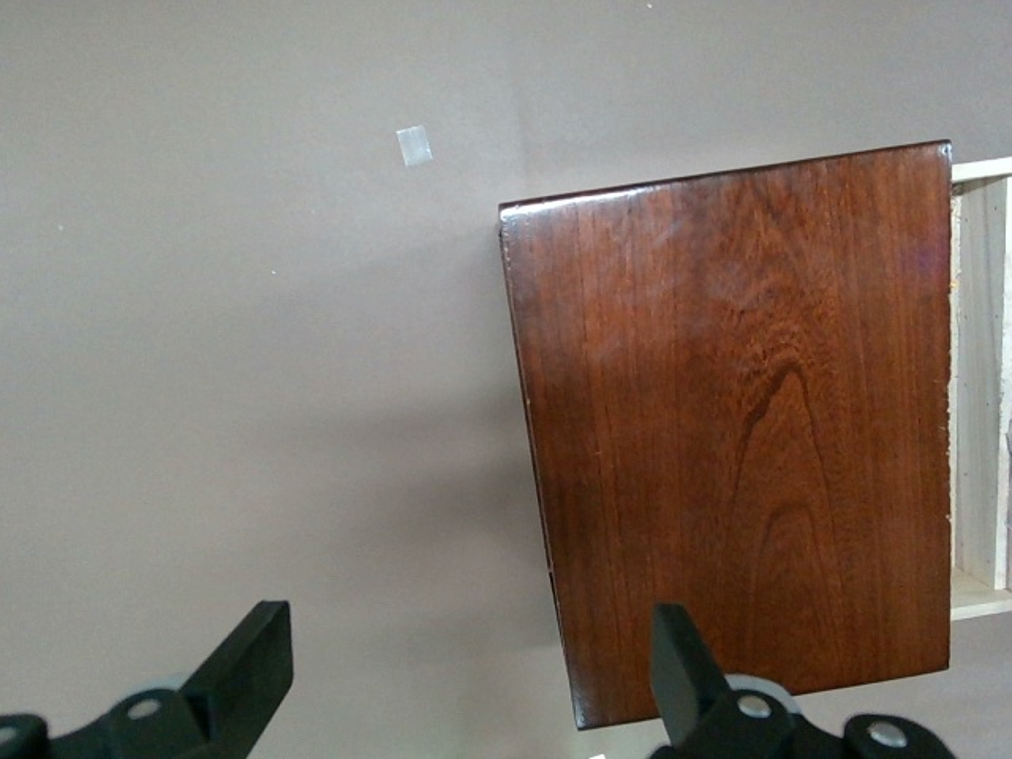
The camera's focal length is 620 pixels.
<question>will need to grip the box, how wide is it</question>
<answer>about 0.257 m</answer>
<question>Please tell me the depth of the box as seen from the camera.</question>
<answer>about 0.366 m</answer>
